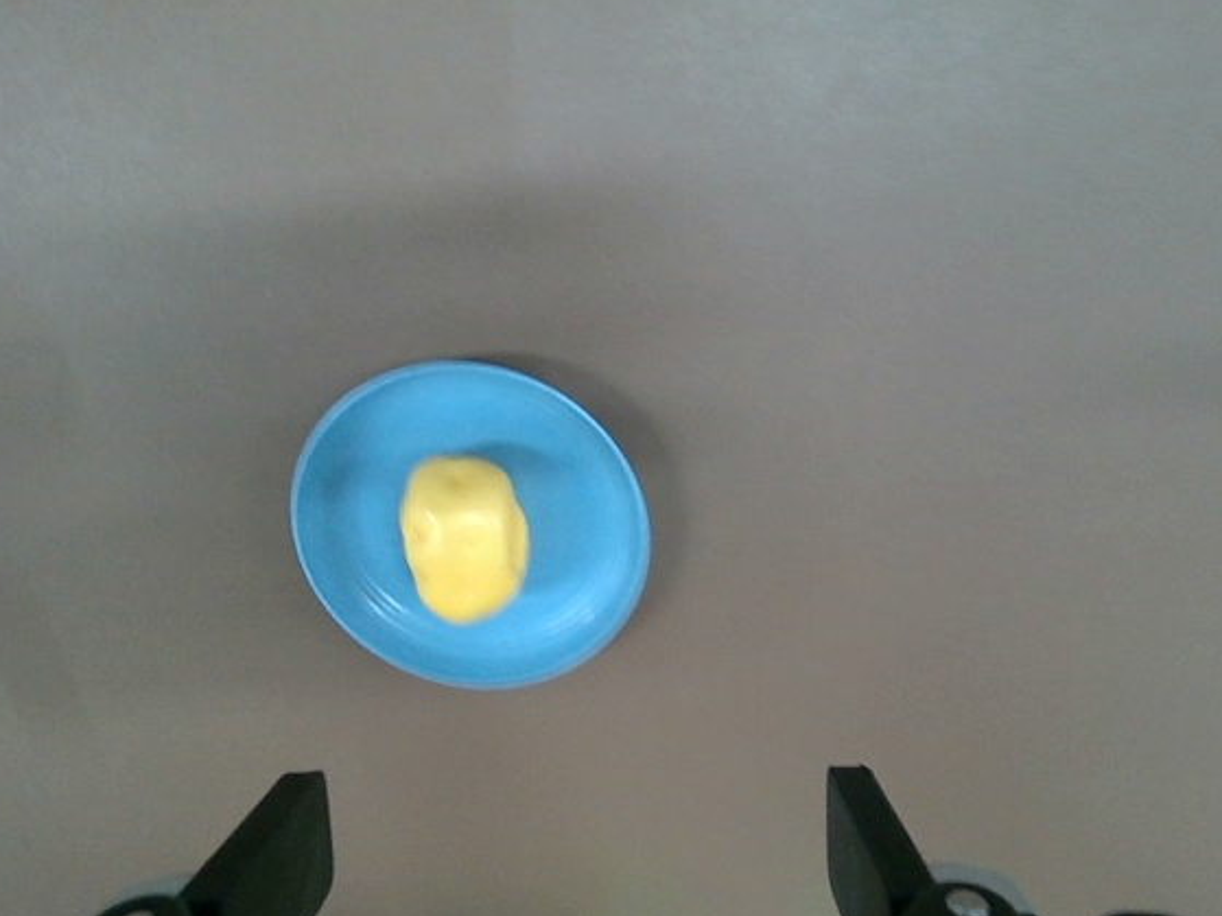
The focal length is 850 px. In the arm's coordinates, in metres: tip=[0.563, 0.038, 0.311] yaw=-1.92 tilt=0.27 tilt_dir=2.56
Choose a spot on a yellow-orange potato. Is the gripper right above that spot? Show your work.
Yellow-orange potato: pixel (464, 538)
Going straight down, the gripper lands at: (643, 374)
Offset right in the image ~ -0.090 m
Offset up in the image ~ -0.072 m
Image right, in the arm's axes = (cos(yaw), sin(yaw)) = (cos(-1.92), sin(-1.92)) = (-0.342, -0.940)
Image up, in the arm's axes = (-sin(yaw), cos(yaw)) = (0.940, -0.342)
Move = offset right * image right + offset up * image up = -0.090 * (-0.342, -0.940) + (-0.072) * (0.940, -0.342) = (-0.037, 0.109) m
Goal = tip + move = (0.563, 0.038) + (-0.037, 0.109) = (0.526, 0.147) m
Distance to move = sqrt((-0.037)**2 + 0.109**2) = 0.115 m
Lined up (within 0.02 m)? 0.115 >= 0.02, so no
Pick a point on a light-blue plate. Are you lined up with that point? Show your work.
Light-blue plate: pixel (586, 538)
Going straight down, the gripper lands at: (643, 374)
Offset right in the image ~ -0.032 m
Offset up in the image ~ -0.093 m
Image right, in the arm's axes = (cos(yaw), sin(yaw)) = (cos(-1.92), sin(-1.92)) = (-0.342, -0.940)
Image up, in the arm's axes = (-sin(yaw), cos(yaw)) = (0.940, -0.342)
Move = offset right * image right + offset up * image up = -0.032 * (-0.342, -0.940) + (-0.093) * (0.940, -0.342) = (-0.076, 0.062) m
Goal = tip + move = (0.563, 0.038) + (-0.076, 0.062) = (0.487, 0.100) m
Distance to move = sqrt((-0.076)**2 + 0.062**2) = 0.098 m
Lined up (within 0.02 m)? 0.098 >= 0.02, so no
